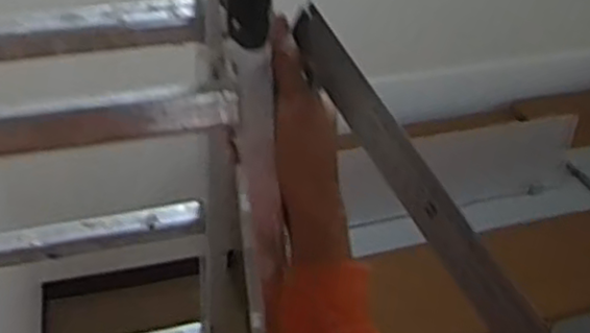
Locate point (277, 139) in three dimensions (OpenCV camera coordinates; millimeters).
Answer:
(-11, -18, 507)

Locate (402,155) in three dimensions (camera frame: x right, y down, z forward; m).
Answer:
(0.064, -0.007, 0.452)

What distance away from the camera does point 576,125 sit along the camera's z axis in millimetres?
2716

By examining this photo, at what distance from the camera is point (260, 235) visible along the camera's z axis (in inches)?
21.19

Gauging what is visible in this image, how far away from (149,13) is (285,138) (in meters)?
0.186

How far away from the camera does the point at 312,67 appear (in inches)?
19.95

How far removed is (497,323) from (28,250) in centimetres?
55.2

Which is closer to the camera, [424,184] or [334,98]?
[424,184]

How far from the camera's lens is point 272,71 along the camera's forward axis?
0.502m

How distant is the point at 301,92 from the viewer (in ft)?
1.637

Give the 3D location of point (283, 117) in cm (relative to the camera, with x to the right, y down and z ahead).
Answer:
(-0.8, -3.2, 50.1)

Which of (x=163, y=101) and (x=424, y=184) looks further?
(x=163, y=101)

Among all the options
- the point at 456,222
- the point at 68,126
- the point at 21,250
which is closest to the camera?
the point at 456,222

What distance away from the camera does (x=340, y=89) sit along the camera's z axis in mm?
494

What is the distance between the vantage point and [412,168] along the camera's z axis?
0.450 meters

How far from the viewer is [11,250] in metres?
0.801

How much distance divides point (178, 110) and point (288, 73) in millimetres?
76

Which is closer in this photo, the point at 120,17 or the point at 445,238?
the point at 445,238

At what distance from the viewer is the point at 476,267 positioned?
16.63 inches

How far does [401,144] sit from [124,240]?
1.498 ft

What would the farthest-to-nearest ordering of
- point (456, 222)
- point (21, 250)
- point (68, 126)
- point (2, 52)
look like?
point (21, 250), point (2, 52), point (68, 126), point (456, 222)
